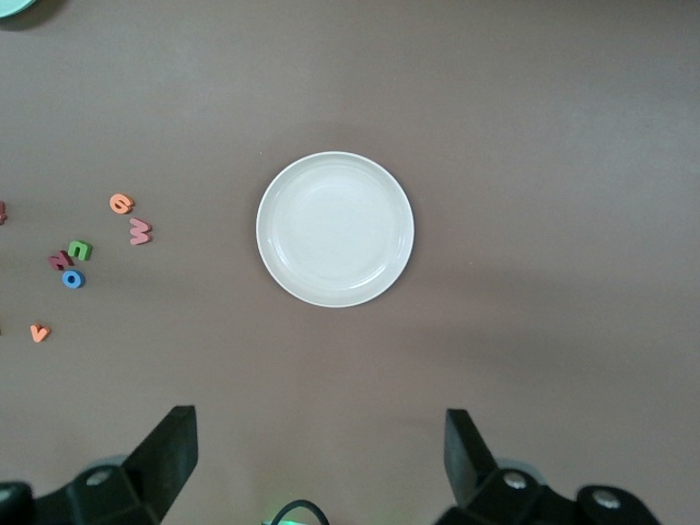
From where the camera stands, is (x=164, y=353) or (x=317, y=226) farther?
(x=164, y=353)

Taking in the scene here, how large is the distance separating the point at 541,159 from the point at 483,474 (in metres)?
0.500

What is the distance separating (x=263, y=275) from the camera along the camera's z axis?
57.6 centimetres

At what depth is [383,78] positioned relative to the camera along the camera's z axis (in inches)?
20.19

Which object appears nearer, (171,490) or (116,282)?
(171,490)

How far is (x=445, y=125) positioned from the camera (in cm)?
52.4

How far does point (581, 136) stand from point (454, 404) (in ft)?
1.300

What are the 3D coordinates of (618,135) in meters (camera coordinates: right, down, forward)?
(0.330, -0.160, 0.521)

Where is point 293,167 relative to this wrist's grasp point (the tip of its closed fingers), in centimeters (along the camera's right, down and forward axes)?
(-6.2, -17.8, 35.8)

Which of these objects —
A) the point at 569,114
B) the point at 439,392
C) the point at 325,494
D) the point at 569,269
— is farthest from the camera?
the point at 325,494

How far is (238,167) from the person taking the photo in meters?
0.543

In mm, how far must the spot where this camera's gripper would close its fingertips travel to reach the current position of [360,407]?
477

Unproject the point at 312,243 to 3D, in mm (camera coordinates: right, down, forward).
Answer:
(-53, -27, 558)

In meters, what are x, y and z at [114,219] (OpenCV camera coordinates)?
(-0.319, -0.060, 0.563)

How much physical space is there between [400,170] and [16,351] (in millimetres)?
609

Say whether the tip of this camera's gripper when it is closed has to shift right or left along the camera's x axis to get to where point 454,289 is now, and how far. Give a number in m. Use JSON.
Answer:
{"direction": "right", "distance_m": 0.148}

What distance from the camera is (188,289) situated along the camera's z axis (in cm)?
58.3

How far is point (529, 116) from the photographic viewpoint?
51.8 cm

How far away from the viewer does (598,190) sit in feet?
1.761

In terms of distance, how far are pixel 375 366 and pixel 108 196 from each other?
42.9 cm

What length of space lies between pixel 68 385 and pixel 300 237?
1.378 ft

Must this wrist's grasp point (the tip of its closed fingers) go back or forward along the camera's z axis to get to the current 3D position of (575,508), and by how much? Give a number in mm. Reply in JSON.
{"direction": "back", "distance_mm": 64}

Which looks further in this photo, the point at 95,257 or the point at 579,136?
the point at 95,257

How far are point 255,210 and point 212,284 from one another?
12.1cm

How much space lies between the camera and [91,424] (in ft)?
2.094

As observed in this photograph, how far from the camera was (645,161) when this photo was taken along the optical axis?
1.729 ft

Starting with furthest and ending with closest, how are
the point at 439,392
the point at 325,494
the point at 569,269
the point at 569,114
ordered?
the point at 325,494
the point at 439,392
the point at 569,269
the point at 569,114
